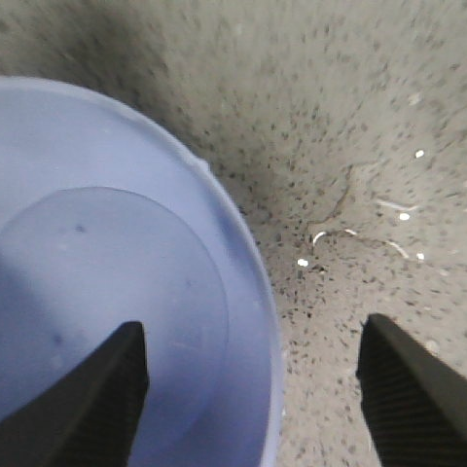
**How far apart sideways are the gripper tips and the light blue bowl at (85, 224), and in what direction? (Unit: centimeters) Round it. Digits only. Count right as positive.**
-7

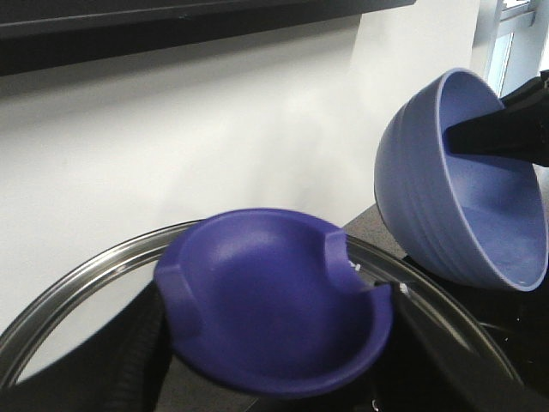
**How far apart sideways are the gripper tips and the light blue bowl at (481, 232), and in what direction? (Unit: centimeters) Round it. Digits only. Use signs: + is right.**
15

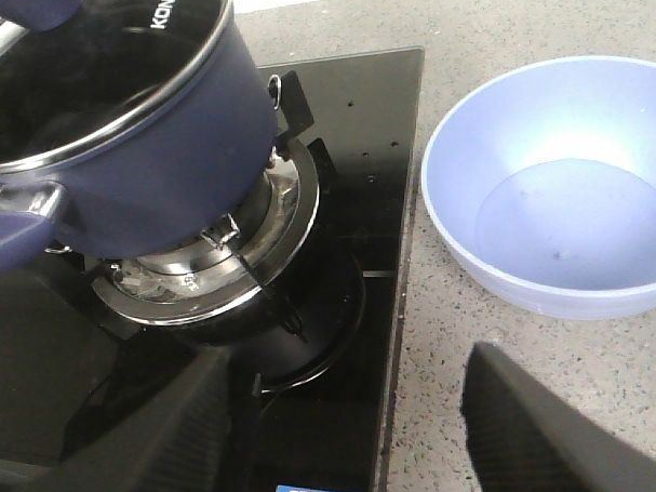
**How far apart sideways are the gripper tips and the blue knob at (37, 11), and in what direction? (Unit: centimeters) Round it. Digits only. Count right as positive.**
-15

